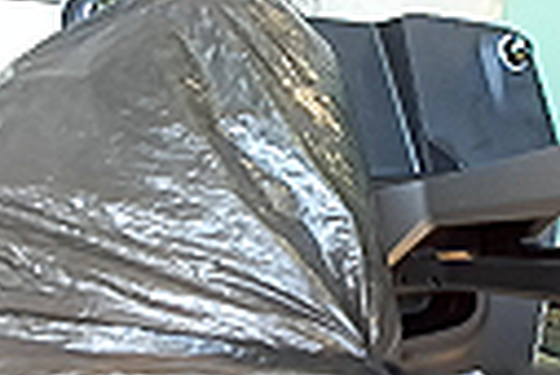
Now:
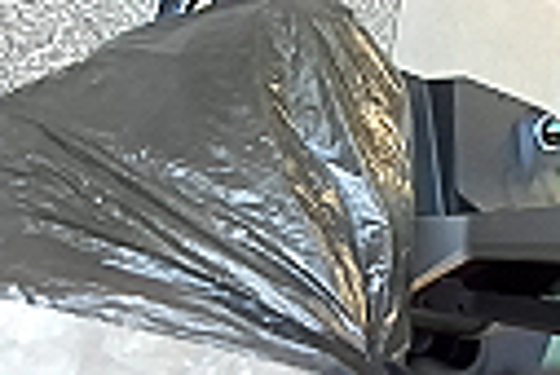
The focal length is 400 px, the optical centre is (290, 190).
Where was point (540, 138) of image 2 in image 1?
[505, 60]
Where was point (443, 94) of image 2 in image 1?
[394, 36]
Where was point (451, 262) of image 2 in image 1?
[419, 232]
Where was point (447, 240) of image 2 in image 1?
[409, 211]
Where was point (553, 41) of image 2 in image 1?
out of view
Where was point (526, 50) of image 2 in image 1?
out of view
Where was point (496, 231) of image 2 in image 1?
[451, 197]
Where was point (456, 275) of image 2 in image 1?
[426, 244]
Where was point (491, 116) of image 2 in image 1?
[449, 49]
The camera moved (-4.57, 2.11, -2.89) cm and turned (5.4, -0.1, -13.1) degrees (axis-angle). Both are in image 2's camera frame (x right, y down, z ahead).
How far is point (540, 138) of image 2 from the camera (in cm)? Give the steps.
Match in image 1: (505, 60)
Lens distortion: small
Corrected for the turn = (505, 60) rotated by (-5.4, 0.1, 13.1) degrees = (521, 151)
Parallax in x = 521 - 540 = -19 px
Pixels from centre = 521 - 290 = 231 px
Depth = (focal length * move right - pixels from centre * move ahead) / parallax = (400 * (-4.57) - 231 * (-2.89)) / (-19) = (-1828 - (-667.59)) / (-19) = -1160.41 / (-19) = 61.1 cm
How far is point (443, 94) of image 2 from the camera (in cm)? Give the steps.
Match in image 1: (394, 36)
Lens distortion: small
Corrected for the turn = (394, 36) rotated by (-5.4, 0.1, 13.1) degrees = (419, 104)
Parallax in x = 419 - 443 = -24 px
Pixels from centre = 419 - 290 = 129 px
Depth = (focal length * move right - pixels from centre * move ahead) / parallax = (400 * (-4.57) - 129 * (-2.89)) / (-24) = (-1828 - (-372.81)) / (-24) = -1455.19 / (-24) = 60.6 cm
